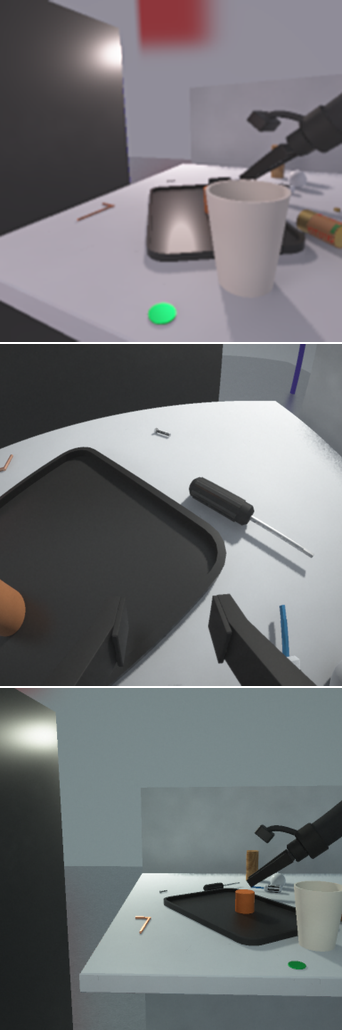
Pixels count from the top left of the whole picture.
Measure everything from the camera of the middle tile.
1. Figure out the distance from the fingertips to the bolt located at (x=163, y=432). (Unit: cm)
About 21.7 cm.
